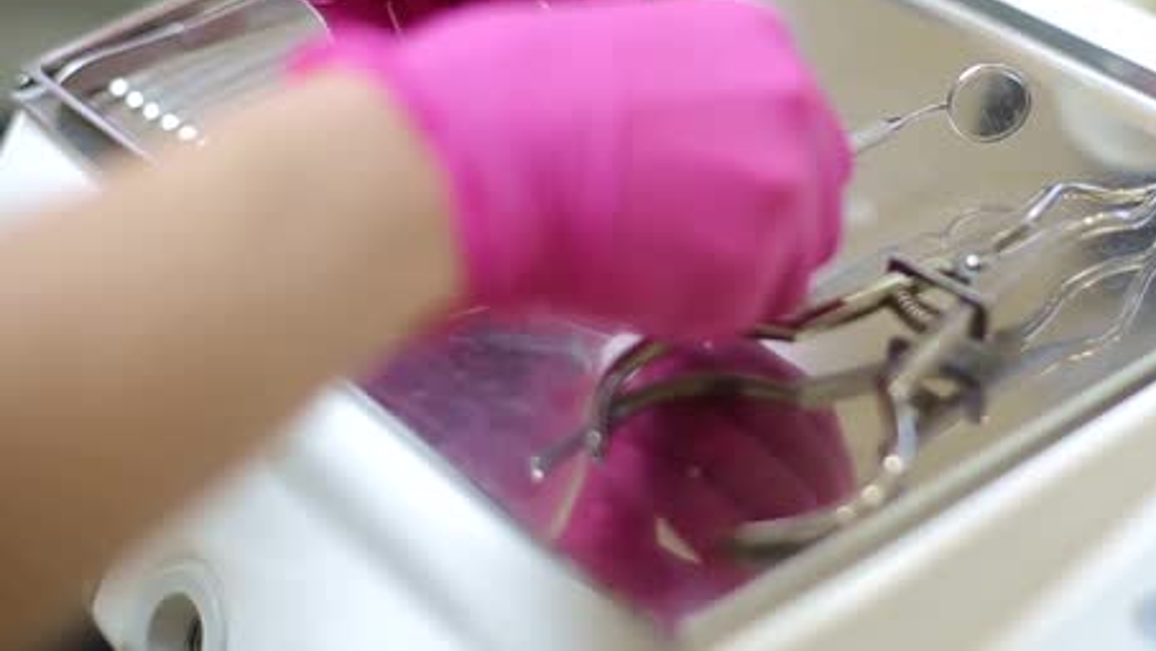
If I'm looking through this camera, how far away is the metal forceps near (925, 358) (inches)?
approx. 22.4in

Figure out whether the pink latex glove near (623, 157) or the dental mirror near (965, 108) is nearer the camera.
the pink latex glove

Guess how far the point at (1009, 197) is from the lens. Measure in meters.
approx. 0.637m

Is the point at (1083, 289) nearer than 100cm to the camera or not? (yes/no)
yes

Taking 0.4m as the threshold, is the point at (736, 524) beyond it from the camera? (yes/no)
yes

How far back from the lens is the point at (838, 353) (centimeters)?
approx. 58.7cm

